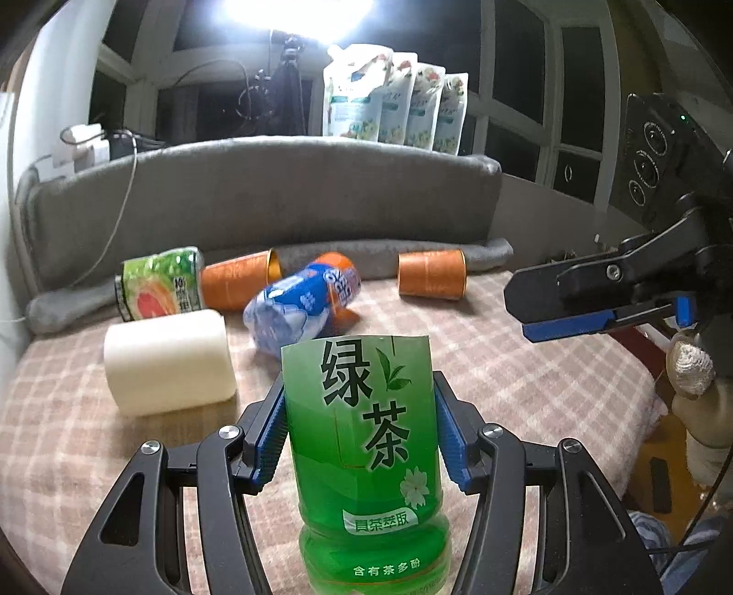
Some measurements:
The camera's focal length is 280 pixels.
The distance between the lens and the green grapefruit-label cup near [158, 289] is 21.4 centimeters.
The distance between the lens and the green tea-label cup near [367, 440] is 7.7 centimeters.
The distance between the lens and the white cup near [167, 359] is 14.6 centimeters.
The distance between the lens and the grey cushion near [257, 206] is 32.6 centimeters.
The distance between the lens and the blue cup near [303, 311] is 22.1 centimeters.
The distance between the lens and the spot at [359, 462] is 7.4 centimeters.
